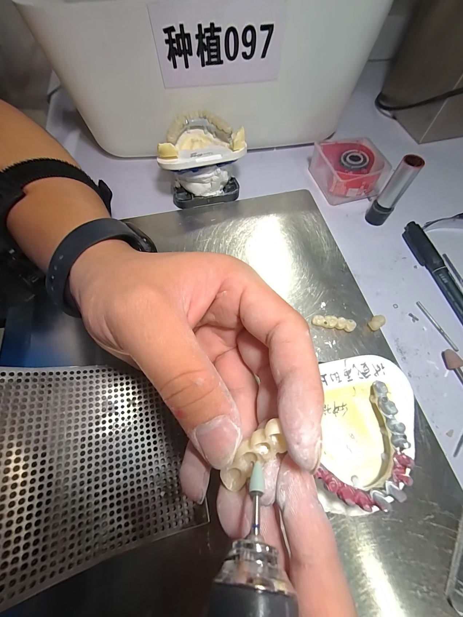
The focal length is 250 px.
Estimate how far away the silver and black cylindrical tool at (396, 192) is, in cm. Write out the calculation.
Edges: (418, 155), (369, 224)
Physical size across the line of sight ≈ 7.3 cm
Size in pixels = √((418 - 369)² + (224 - 155)²) = 85 px
Distance = focal length × physical size / size in pixels = 250 × 7.3 / 85 = 21.5 cm
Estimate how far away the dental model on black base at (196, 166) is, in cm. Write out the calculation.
Edges: (201, 111), (201, 206)
Physical size across the line of sight ≈ 9.3 cm
Size in pixels = 206 - 111 = 95 px
Distance = focal length × physical size / size in pixels = 250 × 9.3 / 95 = 24.5 cm
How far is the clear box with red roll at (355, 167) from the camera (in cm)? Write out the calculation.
Edges: (308, 168), (391, 168)
Physical size across the line of sight ≈ 8.4 cm
Size in pixels = 391 - 308 = 83 px
Distance = focal length × physical size / size in pixels = 250 × 8.4 / 83 = 25.3 cm
